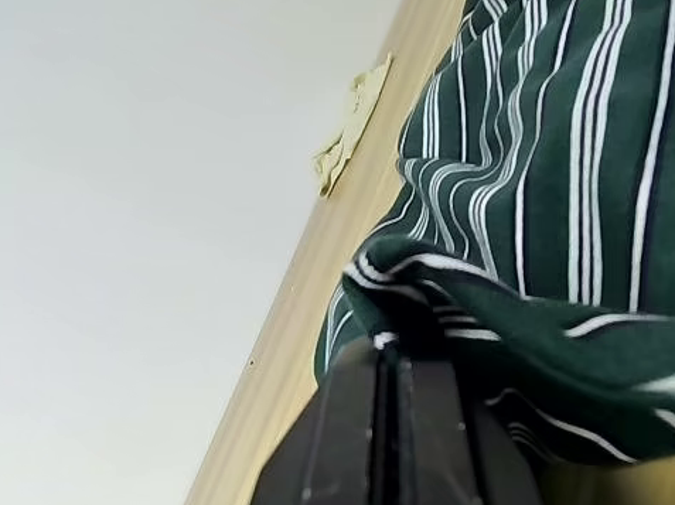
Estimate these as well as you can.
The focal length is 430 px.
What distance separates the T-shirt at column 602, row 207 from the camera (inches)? 3.5 inches
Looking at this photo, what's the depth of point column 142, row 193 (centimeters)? 64.9 centimeters
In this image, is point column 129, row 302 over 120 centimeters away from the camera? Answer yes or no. no
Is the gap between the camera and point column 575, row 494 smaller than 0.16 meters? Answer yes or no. yes
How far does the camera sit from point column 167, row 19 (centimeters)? 67.2 centimeters
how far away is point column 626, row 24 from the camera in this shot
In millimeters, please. 127 millimeters
